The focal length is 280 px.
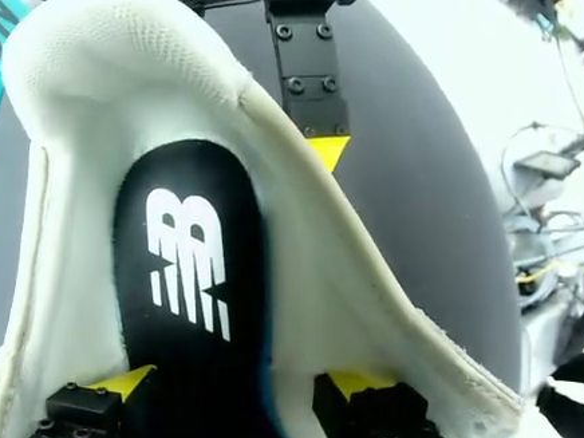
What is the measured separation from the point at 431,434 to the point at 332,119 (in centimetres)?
10.0

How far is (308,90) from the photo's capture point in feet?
0.292

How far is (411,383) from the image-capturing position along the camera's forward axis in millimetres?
76

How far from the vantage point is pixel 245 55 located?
16.8cm

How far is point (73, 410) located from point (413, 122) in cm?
21.2

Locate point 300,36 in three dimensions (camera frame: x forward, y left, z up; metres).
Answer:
(0.084, -0.006, 0.063)

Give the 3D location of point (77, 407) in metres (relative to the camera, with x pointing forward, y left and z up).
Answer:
(0.048, 0.058, -0.051)

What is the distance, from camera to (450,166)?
0.154 meters

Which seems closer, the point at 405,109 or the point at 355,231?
the point at 355,231

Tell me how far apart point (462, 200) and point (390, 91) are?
8.1cm

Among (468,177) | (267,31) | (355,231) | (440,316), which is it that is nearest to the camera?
(355,231)

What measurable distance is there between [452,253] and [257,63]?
0.163 metres

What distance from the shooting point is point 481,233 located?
14.5cm

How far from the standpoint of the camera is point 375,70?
0.562ft

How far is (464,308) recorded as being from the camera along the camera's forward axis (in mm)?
132

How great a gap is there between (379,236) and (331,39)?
3.70 inches

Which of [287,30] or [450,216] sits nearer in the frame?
[287,30]

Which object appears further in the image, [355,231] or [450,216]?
[450,216]

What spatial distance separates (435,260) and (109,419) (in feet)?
0.519

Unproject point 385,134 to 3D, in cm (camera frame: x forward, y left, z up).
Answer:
(15.6, -5.6, 5.0)

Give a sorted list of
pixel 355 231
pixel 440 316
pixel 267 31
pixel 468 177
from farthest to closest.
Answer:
pixel 267 31 > pixel 468 177 > pixel 440 316 > pixel 355 231

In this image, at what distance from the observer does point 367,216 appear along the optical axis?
0.142 m

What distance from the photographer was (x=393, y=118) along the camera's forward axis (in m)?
0.160
